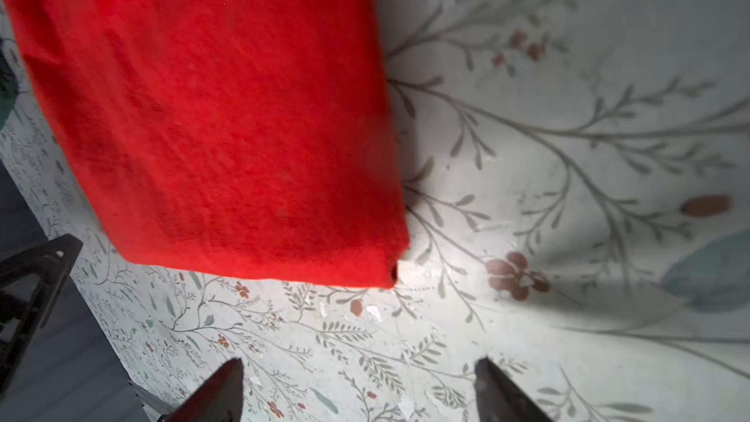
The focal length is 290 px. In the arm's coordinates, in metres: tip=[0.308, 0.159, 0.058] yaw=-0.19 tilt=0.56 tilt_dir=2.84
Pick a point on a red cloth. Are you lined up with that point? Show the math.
Red cloth: pixel (220, 114)
Going straight down, the gripper lands at: (412, 294)
Offset right in the picture: about -0.080 m
Offset up in the picture: about 0.069 m
Picture right, in the arm's axes = (cos(yaw), sin(yaw)) = (cos(-0.19), sin(-0.19)) = (0.982, -0.189)
Picture up, in the arm's axes = (-sin(yaw), cos(yaw)) = (0.189, 0.982)
Move = offset right * picture right + offset up * picture up = -0.080 * (0.982, -0.189) + 0.069 * (0.189, 0.982) = (-0.066, 0.083) m
New position = tip + move = (0.308, 0.159) + (-0.066, 0.083) = (0.242, 0.242) m
Length of the move = sqrt((-0.066)^2 + 0.083^2) = 0.106 m
Lined up (within 0.02 m)? 0.106 >= 0.02, so no
